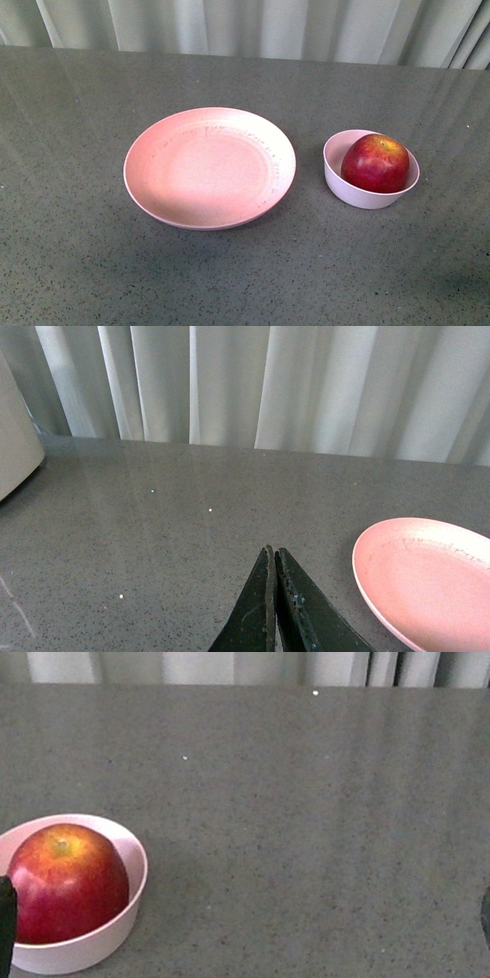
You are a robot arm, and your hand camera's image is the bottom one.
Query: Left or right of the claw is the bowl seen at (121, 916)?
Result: left
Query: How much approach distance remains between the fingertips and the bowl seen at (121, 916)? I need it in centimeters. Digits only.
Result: 17.9
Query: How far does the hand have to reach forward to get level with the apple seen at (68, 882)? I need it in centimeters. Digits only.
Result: 17.9
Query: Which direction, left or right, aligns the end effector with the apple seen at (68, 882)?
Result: left
